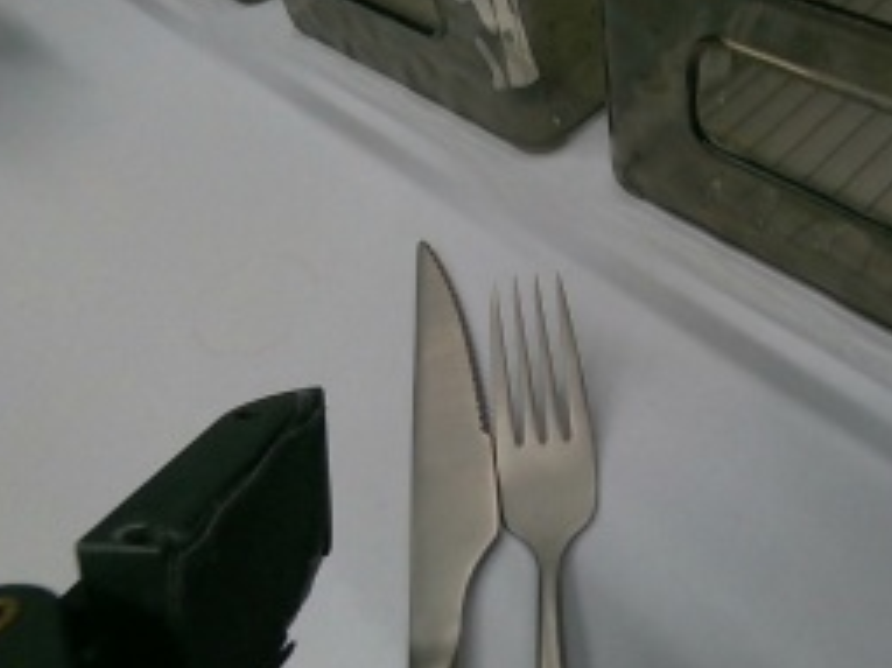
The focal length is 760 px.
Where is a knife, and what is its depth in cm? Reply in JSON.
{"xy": [456, 512], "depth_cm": 18.0}
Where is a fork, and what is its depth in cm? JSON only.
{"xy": [540, 424], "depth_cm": 18.9}
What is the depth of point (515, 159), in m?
0.244
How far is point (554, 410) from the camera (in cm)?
19.1
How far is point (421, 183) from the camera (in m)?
0.246
